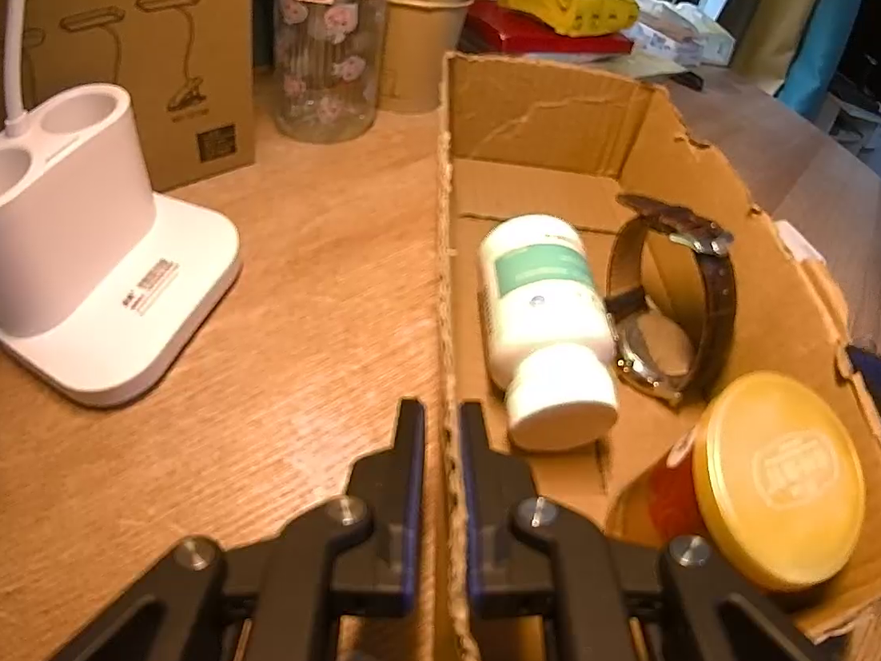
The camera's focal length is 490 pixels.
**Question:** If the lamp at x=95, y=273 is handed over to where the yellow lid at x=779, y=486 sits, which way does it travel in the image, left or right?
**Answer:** Right.

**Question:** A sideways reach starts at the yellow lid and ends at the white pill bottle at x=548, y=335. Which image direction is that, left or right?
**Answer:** Left.

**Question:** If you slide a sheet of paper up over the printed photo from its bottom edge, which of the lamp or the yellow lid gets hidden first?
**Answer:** The yellow lid.

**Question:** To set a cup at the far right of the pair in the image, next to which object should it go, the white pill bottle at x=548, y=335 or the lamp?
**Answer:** The white pill bottle.

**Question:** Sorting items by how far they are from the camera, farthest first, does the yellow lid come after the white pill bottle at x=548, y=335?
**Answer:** Yes.

